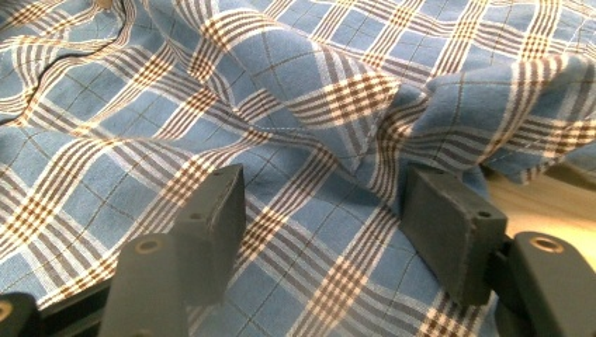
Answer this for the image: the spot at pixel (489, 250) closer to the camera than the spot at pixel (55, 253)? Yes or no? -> yes
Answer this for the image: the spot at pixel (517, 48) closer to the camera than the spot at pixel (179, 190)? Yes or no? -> no
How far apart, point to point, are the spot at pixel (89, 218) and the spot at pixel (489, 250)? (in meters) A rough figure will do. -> 0.11
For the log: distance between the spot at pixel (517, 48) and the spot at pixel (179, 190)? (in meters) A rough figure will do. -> 0.16
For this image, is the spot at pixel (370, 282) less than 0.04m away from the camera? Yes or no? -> no
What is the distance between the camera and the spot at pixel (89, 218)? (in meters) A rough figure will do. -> 0.09
